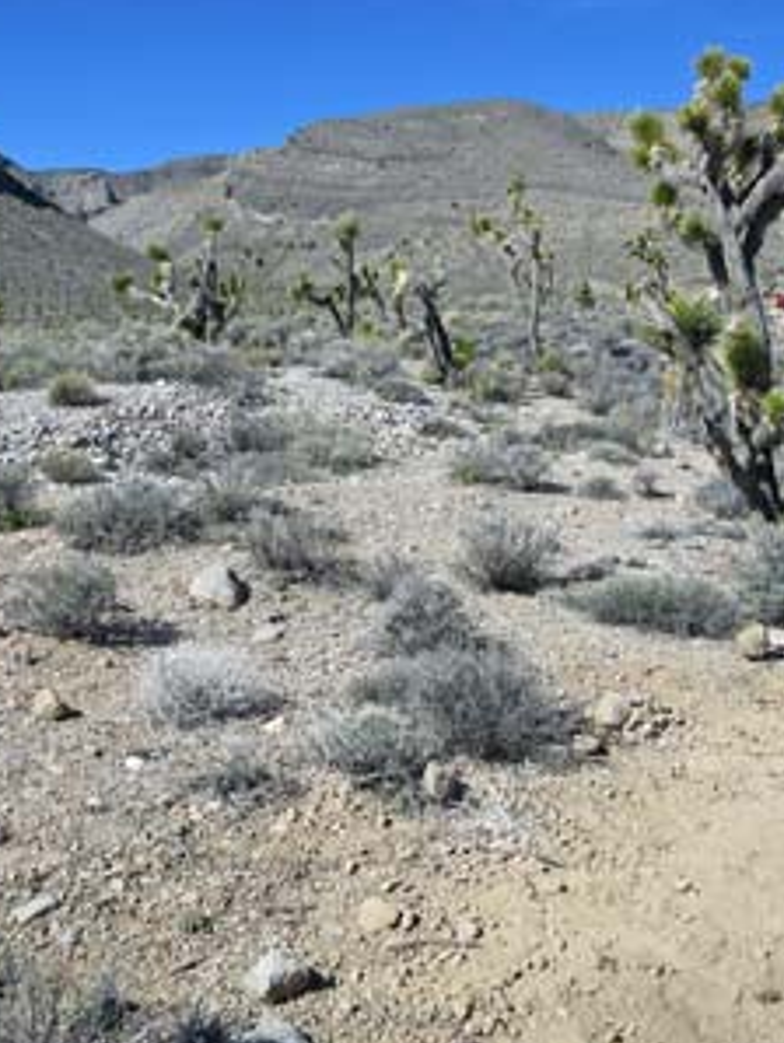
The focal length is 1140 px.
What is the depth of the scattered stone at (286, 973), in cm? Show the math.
Endpoints: (244, 978), (330, 978)
Real size ≈ 28.6 cm
Size in the image = 330 − 244 = 86 px
Distance = focal length × real size / size in the image = 1140 × 28.6 / 86 = 379.1 cm
